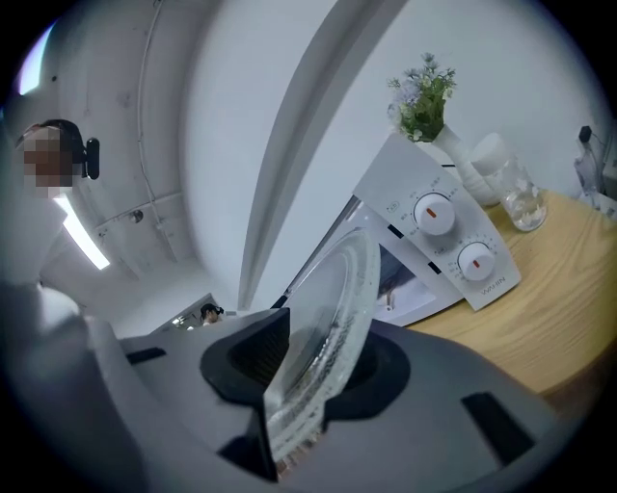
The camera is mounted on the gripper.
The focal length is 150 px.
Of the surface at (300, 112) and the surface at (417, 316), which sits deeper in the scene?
surface at (300, 112)
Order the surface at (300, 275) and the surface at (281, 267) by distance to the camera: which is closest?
surface at (300, 275)
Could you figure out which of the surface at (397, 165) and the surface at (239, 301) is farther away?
surface at (239, 301)
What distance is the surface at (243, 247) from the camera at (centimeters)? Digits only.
111.4
